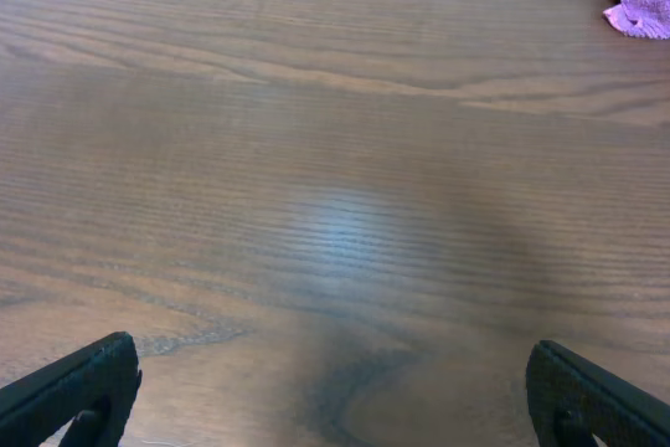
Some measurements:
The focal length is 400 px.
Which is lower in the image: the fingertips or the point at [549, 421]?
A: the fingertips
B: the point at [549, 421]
B
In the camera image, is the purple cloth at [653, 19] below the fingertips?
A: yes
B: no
B
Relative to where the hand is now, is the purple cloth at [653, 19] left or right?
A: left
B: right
B
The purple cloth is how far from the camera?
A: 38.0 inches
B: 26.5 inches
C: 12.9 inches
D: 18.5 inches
C
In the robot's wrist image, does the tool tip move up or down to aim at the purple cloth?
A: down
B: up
B
